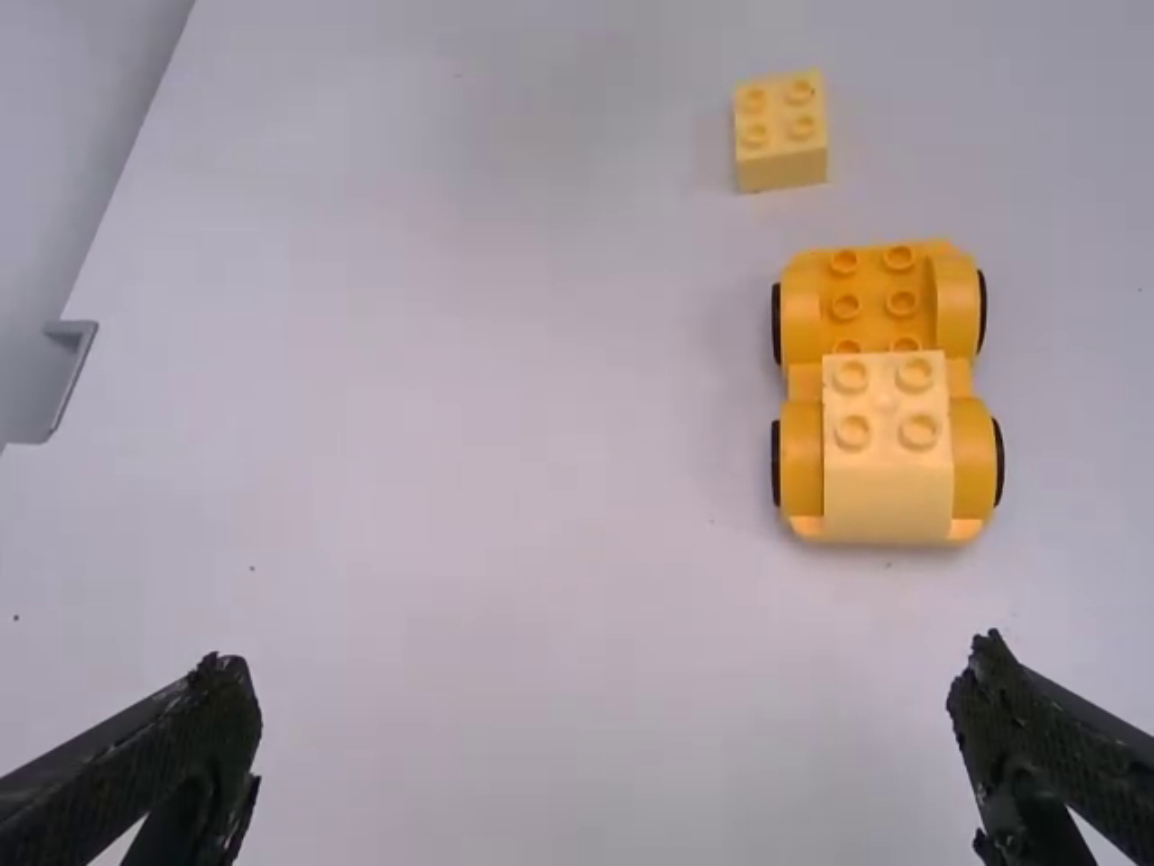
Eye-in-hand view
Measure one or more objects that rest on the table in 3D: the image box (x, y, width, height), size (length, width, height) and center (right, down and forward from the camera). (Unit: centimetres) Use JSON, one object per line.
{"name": "orange toy car base", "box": [772, 240, 232, 305], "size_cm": [9.2, 5.8, 4.3], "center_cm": [8.8, -1.4, 20.5]}

